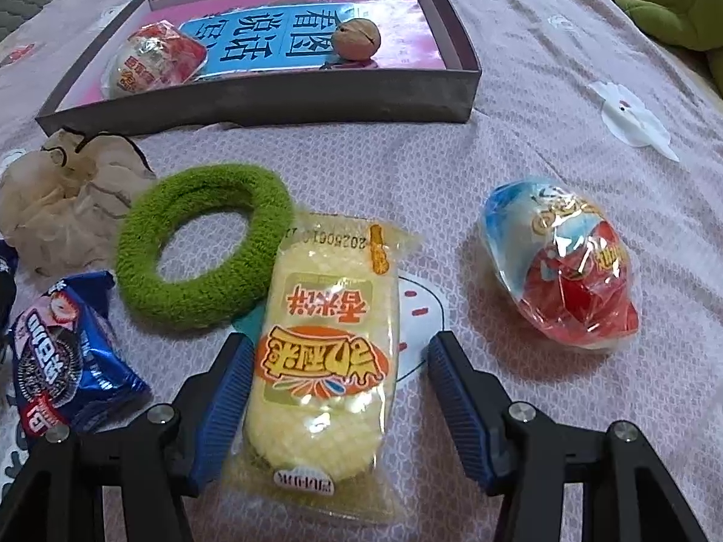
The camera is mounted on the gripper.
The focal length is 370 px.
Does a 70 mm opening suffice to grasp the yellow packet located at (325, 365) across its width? Yes
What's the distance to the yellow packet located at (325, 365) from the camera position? 9.6 cm
